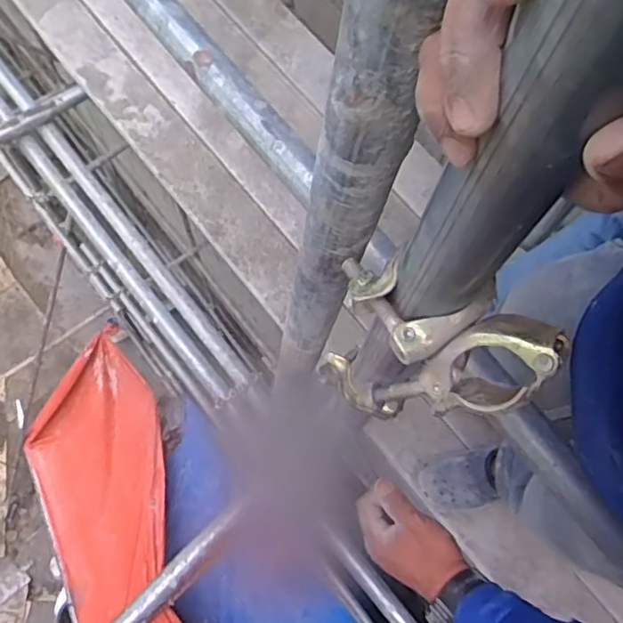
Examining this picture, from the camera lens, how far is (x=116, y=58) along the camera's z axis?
5.704 feet

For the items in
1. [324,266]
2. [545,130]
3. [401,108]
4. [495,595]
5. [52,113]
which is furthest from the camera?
[52,113]

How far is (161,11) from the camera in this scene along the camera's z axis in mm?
706

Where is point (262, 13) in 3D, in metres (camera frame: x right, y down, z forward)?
(-0.141, -0.863, 1.808)

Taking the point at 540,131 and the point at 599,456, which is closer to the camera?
the point at 540,131

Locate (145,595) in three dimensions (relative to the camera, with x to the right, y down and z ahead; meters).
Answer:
(-0.359, 0.616, 1.351)

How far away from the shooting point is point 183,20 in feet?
2.31

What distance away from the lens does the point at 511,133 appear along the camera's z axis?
20.7 centimetres

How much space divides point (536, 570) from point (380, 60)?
4.586 ft

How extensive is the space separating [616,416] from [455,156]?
0.27 m

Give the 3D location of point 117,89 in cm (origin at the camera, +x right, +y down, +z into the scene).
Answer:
(-52.7, -60.4, 169.7)

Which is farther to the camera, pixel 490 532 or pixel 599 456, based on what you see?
pixel 490 532

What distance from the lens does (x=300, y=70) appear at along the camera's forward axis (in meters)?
1.77

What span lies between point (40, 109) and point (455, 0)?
1.83 meters

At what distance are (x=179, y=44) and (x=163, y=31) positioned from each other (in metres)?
0.03

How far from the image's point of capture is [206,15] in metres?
1.78

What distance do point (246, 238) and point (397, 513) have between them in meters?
1.05

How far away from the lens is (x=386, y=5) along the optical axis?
0.23m

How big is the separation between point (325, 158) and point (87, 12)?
175.1cm

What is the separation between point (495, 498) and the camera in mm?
1381

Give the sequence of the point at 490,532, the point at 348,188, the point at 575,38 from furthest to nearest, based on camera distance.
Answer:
the point at 490,532
the point at 348,188
the point at 575,38

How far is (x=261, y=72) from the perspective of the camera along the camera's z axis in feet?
5.74

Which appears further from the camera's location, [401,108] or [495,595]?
[495,595]
